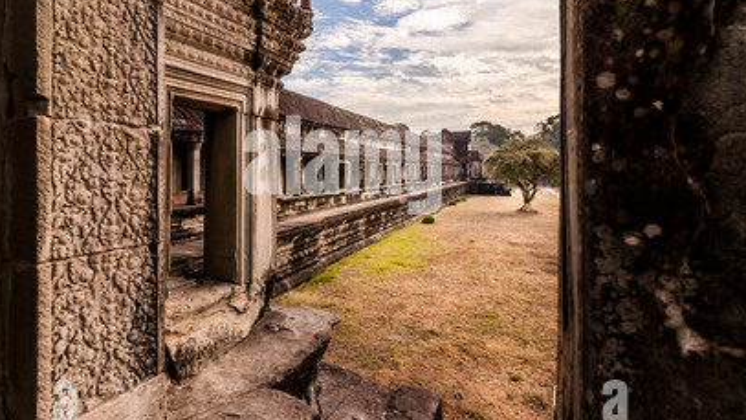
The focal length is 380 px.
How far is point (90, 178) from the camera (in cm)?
161.5
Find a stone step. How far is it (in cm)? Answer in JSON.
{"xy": [257, 384], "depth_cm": 235.2}
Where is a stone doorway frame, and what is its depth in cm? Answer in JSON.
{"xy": [217, 171], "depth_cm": 293.0}
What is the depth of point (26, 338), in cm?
149.4
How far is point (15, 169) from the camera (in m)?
1.518
